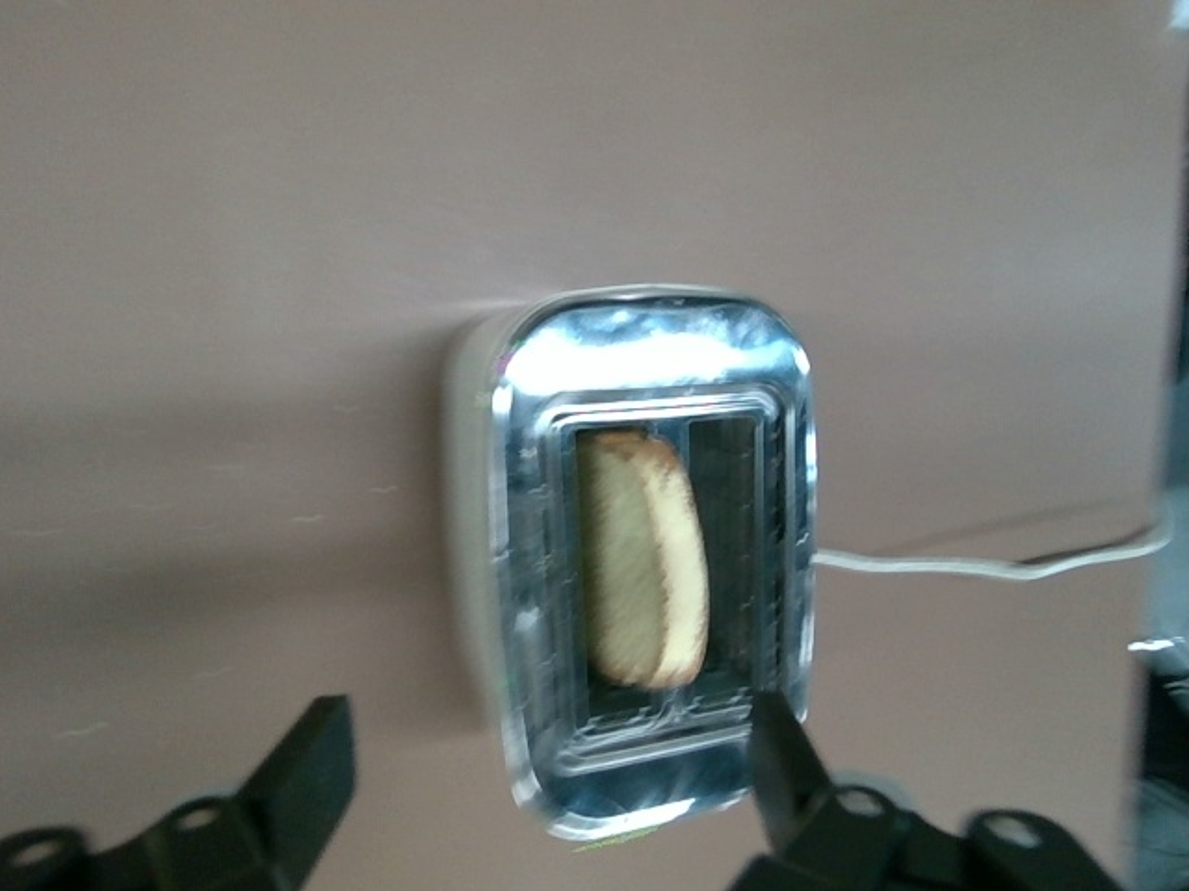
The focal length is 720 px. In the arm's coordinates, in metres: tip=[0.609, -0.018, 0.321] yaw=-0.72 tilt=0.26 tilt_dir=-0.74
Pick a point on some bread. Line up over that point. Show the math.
Bread: at (645, 598)
Going straight down, the gripper lands at: (478, 546)
Error right in the picture ≈ 0.061 m
Error up in the picture ≈ -0.015 m
Picture right, in the arm's axes = (cos(yaw), sin(yaw)) = (cos(-0.72), sin(-0.72)) = (0.752, -0.659)
Picture up, in the arm's axes = (-sin(yaw), cos(yaw)) = (0.659, 0.752)
Move = error right * picture right + error up * picture up = 0.061 * (0.752, -0.659) + (-0.015) * (0.659, 0.752) = (0.036, -0.051) m
New position = tip + move = (0.609, -0.018) + (0.036, -0.051) = (0.645, -0.069) m
Length of the move = sqrt(0.036^2 + (-0.051)^2) = 0.062 m
Lined up already (within 0.02 m)? 0.062 >= 0.02, so no
